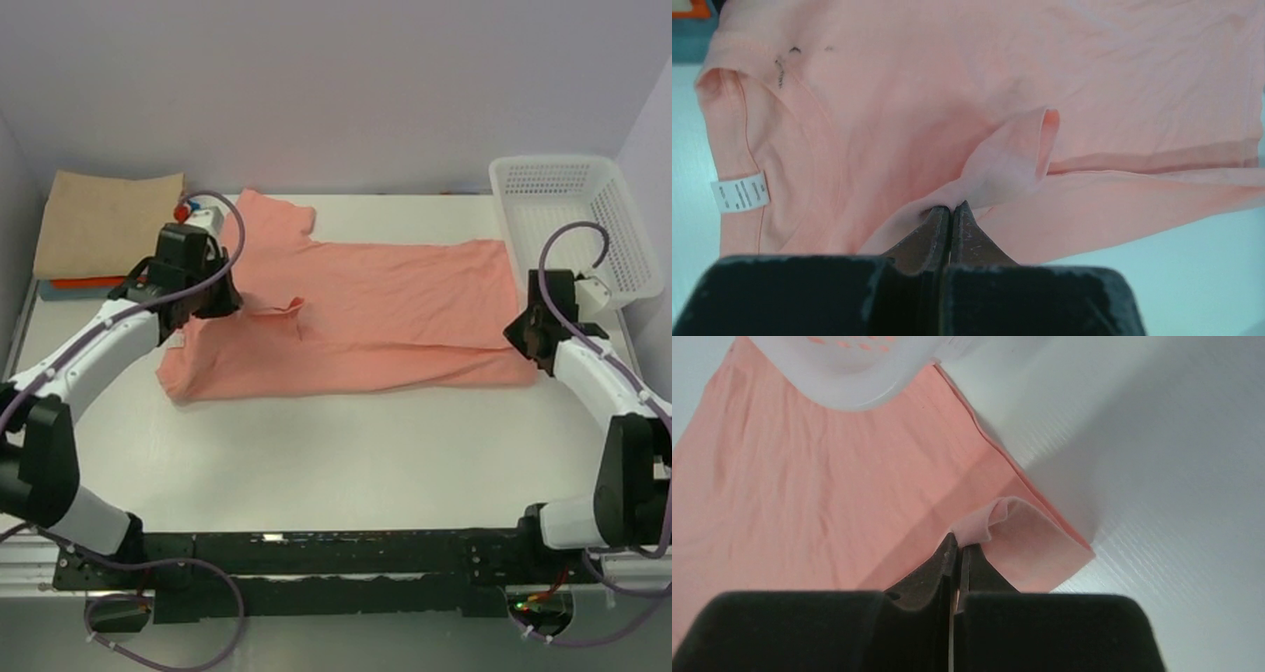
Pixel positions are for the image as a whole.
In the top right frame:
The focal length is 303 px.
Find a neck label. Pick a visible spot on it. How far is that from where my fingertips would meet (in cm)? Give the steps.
Where the fingertips would meet: pixel (955, 205), depth ≈ 14.9 cm
Neck label: pixel (739, 191), depth ≈ 22.6 cm
Forward = object depth - fingertip depth = 22.6 - 14.9 = 7.7 cm
Right of the fingertips ≈ -16.7 cm
Down from the fingertips ≈ -0.1 cm
Straight-line distance = sqrt(forward^2 + right^2 + down^2) = sqrt(7.7^2 + (-16.7)^2 + (-0.1)^2) = 18.4 cm
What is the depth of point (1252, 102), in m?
0.427
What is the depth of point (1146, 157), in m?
0.367
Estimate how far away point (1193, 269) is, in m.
0.411
